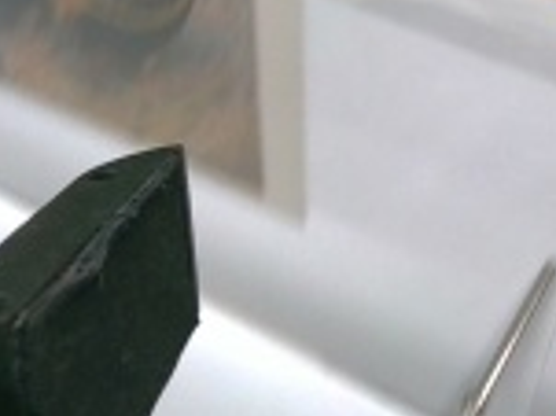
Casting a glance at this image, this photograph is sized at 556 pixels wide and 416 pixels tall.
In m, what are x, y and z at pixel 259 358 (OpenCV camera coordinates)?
(-0.004, 0.045, 0.253)

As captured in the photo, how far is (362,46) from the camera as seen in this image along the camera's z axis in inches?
13.39

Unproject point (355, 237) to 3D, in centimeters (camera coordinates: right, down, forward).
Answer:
(2.7, 1.0, 27.6)

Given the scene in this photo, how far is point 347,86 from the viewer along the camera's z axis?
0.325 metres

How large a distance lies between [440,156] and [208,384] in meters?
0.116

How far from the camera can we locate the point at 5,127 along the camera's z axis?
329 mm

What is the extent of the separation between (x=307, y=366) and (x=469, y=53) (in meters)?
0.157

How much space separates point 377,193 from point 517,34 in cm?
10.9

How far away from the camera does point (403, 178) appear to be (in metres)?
0.291

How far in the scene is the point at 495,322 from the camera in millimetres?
249

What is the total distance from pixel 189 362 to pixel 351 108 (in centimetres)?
11.8

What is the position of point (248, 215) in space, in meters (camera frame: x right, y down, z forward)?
(-0.009, 0.002, 0.287)

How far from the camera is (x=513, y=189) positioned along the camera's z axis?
0.281 metres

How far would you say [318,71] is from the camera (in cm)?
33.3

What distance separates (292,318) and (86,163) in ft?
0.340

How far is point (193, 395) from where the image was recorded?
0.248 metres

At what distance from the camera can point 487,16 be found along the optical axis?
0.346m

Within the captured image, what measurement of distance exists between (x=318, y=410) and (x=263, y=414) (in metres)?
0.016
